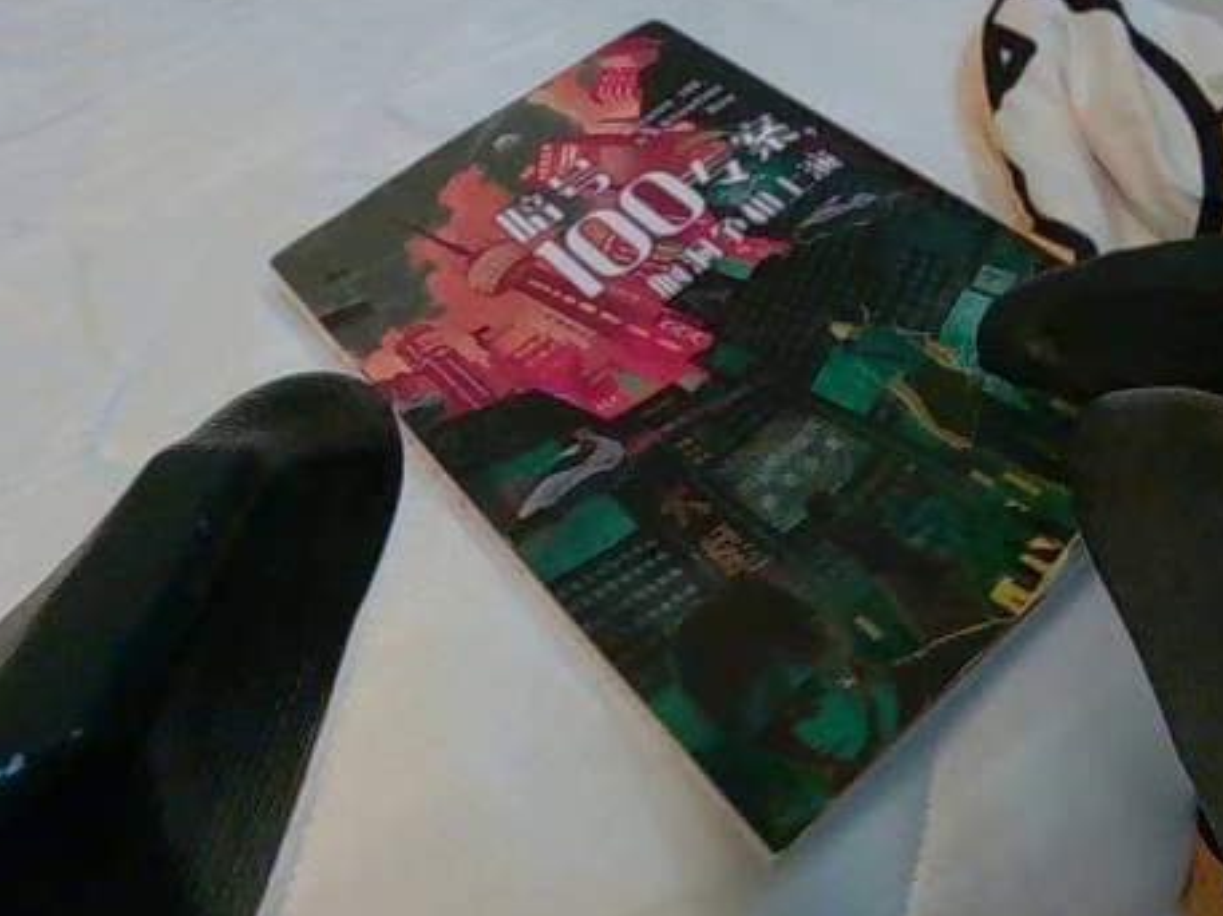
Ignore everything else; how wide is the book?
A) 7.7 centimeters
B) 14.1 centimeters
C) 26.0 centimeters
D) 4.2 centimeters
B) 14.1 centimeters
How far away does the book sit from the point where this was shot?
A) 25.2 centimeters
B) 15.7 centimeters
A) 25.2 centimeters
